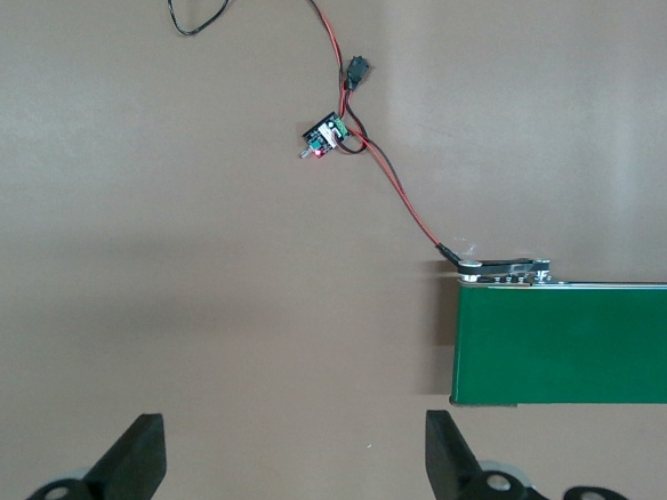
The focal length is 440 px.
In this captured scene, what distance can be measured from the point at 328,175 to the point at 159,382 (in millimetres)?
363

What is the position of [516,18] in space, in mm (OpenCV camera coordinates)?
(222, -281, 539)

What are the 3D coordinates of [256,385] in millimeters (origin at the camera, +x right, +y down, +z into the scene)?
(-106, 186, 605)

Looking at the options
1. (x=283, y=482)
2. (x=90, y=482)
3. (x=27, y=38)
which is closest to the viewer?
(x=90, y=482)

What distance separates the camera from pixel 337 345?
600 millimetres

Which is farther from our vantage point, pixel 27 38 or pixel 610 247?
pixel 610 247

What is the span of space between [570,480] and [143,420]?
70.8 centimetres

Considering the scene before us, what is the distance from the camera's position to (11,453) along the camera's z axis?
0.605m

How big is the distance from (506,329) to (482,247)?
0.371ft

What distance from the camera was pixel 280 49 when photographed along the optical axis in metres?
0.534

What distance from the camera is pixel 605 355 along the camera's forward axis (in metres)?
0.541

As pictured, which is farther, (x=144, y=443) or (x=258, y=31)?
(x=258, y=31)

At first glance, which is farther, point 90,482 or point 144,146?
point 144,146

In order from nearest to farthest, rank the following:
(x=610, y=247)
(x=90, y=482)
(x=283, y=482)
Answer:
(x=90, y=482), (x=610, y=247), (x=283, y=482)

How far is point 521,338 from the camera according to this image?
0.534 metres

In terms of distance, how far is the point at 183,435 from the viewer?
612mm

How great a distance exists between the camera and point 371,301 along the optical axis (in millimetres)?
592

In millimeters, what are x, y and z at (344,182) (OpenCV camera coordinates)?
(13, -86, 564)

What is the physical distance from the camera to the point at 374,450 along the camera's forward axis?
62.8cm

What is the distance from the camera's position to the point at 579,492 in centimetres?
10.0

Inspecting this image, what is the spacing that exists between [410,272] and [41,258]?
482 millimetres

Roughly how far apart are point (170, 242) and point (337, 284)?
0.733ft

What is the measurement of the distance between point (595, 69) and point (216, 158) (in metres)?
0.485
